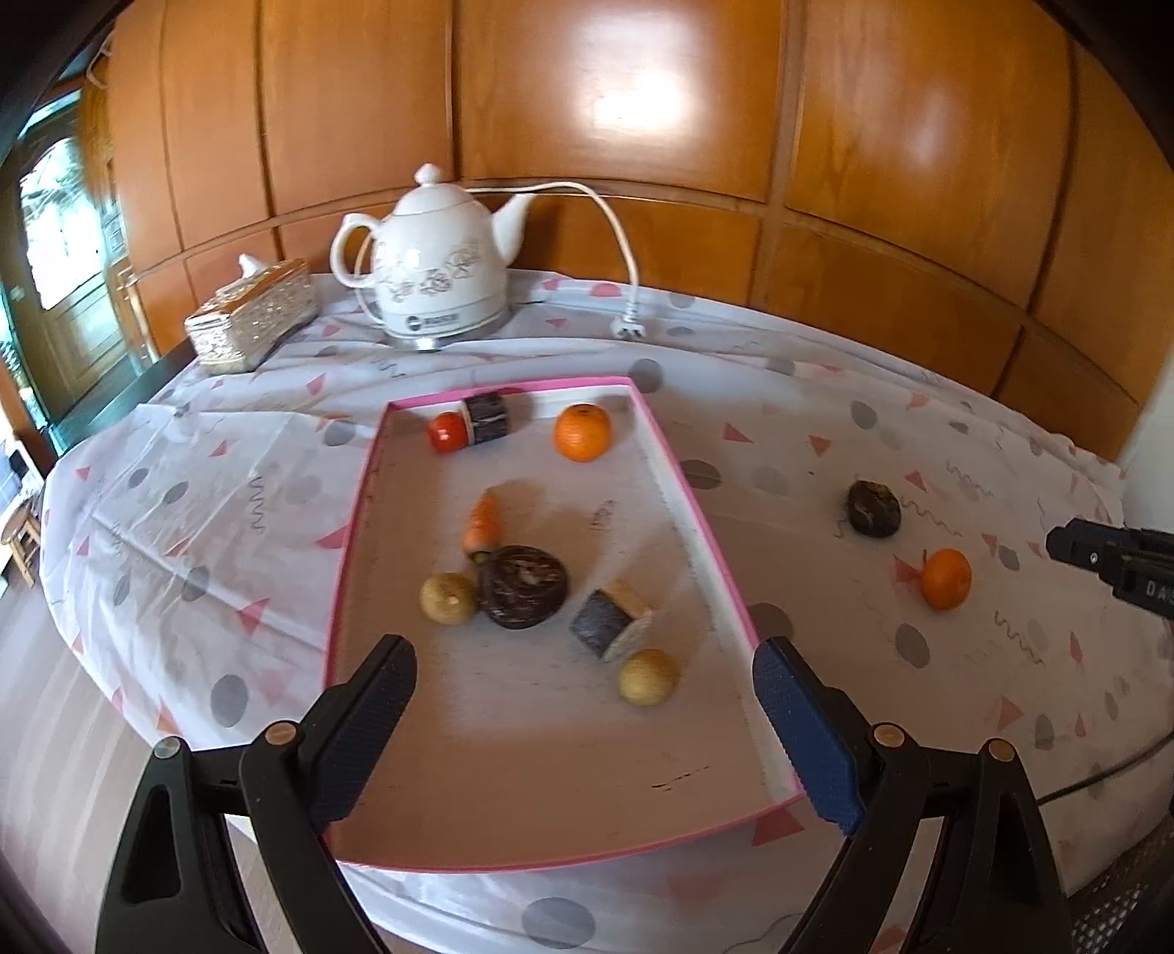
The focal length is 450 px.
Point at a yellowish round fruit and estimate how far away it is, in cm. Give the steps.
Pixel: (650, 677)
Edges: (618, 677), (679, 677)
Apparent span = 679 - 618 = 61 px
True span ≈ 2.6 cm
Depth = focal length * true span / apparent span = 450 * 2.6 / 61 = 19.2 cm
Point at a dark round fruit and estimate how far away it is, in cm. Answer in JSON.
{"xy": [874, 508], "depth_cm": 26.9}
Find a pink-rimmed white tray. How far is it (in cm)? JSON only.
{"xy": [515, 759], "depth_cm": 17.4}
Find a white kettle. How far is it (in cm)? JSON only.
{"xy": [442, 256], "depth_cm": 37.9}
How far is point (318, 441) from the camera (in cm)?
33.1
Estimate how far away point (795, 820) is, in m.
0.153
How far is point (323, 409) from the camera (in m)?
0.360
